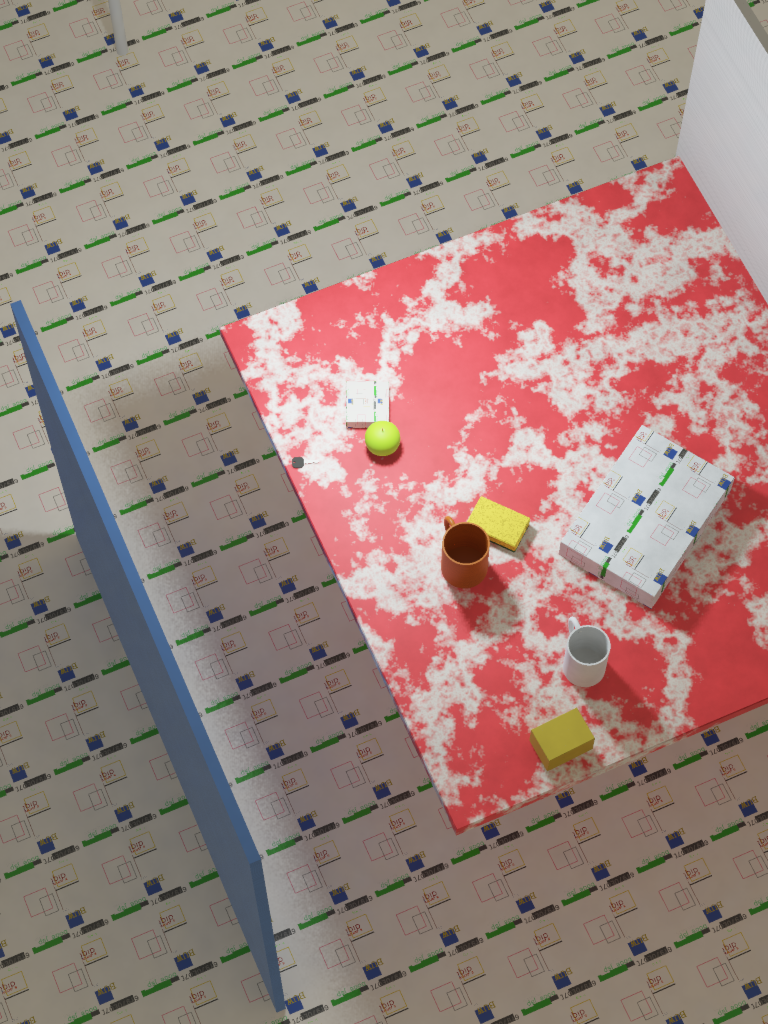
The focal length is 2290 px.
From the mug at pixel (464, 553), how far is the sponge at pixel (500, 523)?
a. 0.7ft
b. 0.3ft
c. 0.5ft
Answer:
b.
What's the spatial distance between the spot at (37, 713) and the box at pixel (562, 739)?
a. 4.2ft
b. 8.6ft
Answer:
a.
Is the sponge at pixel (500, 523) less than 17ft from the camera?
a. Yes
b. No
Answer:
a.
